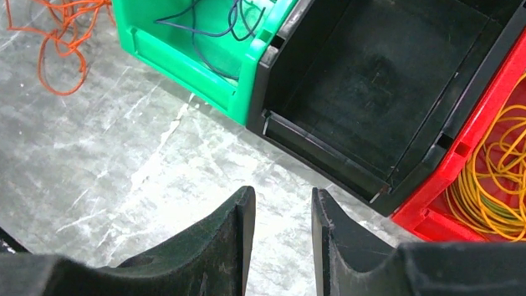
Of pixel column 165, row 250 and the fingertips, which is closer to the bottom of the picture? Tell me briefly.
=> Pixel column 165, row 250 is closer to the bottom edge than the fingertips.
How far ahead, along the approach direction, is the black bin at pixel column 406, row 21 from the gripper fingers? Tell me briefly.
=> 18 centimeters more.
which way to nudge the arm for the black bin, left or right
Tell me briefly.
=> Should be right.
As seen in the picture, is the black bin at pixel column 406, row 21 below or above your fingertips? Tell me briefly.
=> In the picture, the black bin at pixel column 406, row 21 is above the fingertips.
